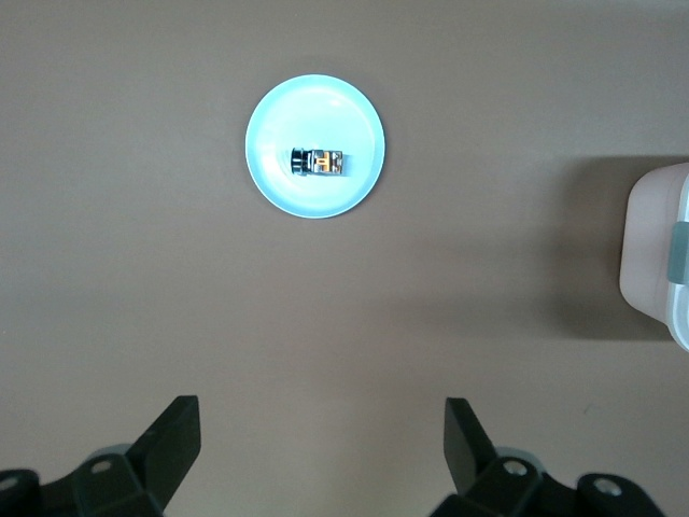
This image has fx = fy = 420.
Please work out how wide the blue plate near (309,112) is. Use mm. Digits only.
183

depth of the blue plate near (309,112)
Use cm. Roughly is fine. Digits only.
56

